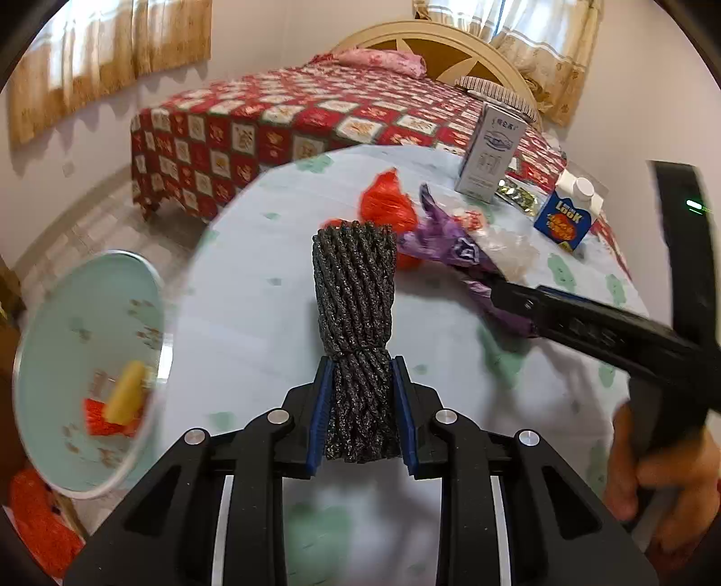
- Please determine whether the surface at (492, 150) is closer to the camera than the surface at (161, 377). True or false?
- False
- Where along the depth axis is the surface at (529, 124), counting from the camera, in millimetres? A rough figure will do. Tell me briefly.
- The surface at (529, 124) has a depth from the camera of 1370 mm.
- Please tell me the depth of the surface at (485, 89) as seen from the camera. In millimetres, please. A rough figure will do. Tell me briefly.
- Seen from the camera, the surface at (485, 89) lies at a depth of 1396 mm.
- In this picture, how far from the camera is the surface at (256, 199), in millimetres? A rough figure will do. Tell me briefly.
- Measured from the camera, the surface at (256, 199) is 249 mm away.
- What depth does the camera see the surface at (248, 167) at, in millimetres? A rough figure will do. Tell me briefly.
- In camera coordinates, the surface at (248, 167) has a depth of 625 mm.
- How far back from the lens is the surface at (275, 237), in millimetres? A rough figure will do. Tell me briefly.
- The surface at (275, 237) appears at a camera distance of 219 mm.
